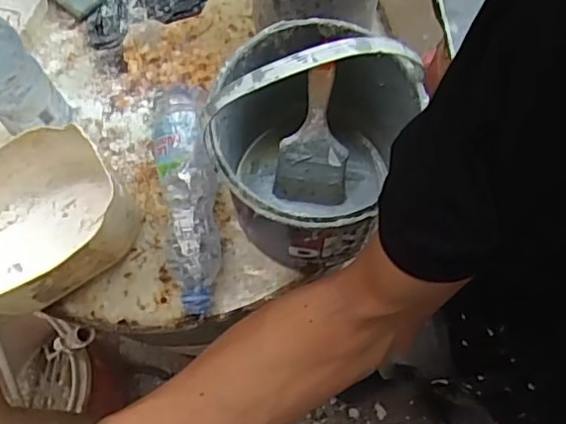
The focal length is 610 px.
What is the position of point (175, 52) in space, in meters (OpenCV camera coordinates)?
(-0.130, -0.194, 0.734)

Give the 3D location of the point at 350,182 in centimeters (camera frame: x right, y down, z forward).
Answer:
(7.6, -3.3, 68.4)

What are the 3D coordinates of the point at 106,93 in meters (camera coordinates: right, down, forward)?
(-0.210, -0.141, 0.721)

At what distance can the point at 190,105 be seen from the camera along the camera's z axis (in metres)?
0.639

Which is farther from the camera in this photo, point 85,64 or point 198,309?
point 85,64

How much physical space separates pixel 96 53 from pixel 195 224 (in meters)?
0.271

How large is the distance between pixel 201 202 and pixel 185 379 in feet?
0.785

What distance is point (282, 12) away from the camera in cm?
65.9

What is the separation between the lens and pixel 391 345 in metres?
0.424

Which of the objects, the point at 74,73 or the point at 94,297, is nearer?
the point at 94,297

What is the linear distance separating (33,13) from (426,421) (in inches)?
49.39

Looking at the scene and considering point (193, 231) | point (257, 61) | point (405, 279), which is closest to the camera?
point (405, 279)

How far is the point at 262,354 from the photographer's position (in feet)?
1.363

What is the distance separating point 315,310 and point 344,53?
0.175m

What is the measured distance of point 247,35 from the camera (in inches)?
29.87

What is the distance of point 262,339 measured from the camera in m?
0.419

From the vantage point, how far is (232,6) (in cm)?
76.6

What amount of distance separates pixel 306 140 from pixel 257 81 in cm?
21.7

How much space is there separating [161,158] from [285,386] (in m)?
0.308

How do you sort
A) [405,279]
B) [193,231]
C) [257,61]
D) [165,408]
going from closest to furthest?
[405,279], [165,408], [257,61], [193,231]

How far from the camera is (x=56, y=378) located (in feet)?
4.870

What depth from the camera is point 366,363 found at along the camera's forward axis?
424mm

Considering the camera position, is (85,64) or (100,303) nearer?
(100,303)
